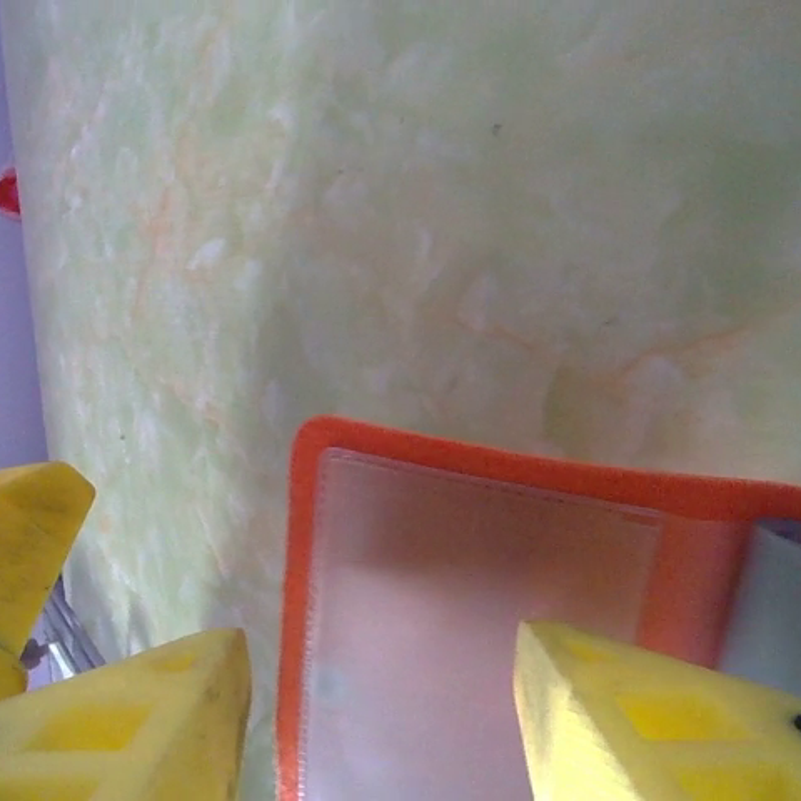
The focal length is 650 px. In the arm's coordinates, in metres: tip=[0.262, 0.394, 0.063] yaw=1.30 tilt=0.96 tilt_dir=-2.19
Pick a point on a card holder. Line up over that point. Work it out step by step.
Card holder: pixel (499, 568)
Where the gripper would land: (489, 610)
Offset right in the picture ≈ -0.001 m
Offset up in the picture ≈ 0.007 m
Picture right, in the arm's axes = (cos(yaw), sin(yaw)) = (cos(1.30), sin(1.30)) = (0.267, 0.964)
Picture up, in the arm's axes = (-sin(yaw), cos(yaw)) = (-0.964, 0.267)
Move = offset right × picture right + offset up × picture up = -0.001 × (0.267, 0.964) + 0.007 × (-0.964, 0.267) = (-0.007, 0.001) m
New position = tip + move = (0.262, 0.394) + (-0.007, 0.001) = (0.255, 0.395) m
Distance to move = √((-0.007)² + 0.001²) = 0.007 m
Lined up already (within 0.02 m)? 0.007 < 0.02, so yes
